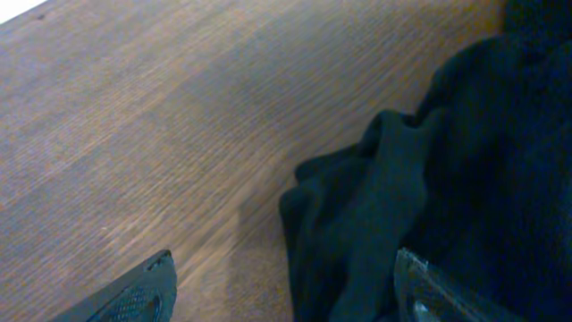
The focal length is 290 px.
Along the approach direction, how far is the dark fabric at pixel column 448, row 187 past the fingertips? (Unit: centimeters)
To be level with the dark fabric, the gripper must still advance 5.9 centimetres.
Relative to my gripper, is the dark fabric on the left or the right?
The side of the gripper that the dark fabric is on is the right.
